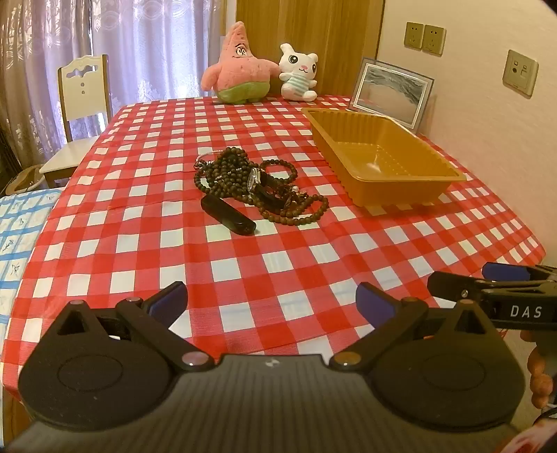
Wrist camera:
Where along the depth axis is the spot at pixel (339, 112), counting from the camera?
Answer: About 483 mm
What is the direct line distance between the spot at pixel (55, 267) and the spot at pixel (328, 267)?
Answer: About 313 mm
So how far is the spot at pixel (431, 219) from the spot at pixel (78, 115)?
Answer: About 1810 mm
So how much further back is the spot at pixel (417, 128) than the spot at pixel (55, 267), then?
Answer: About 360 mm
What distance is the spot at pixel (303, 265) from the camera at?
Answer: About 267 mm
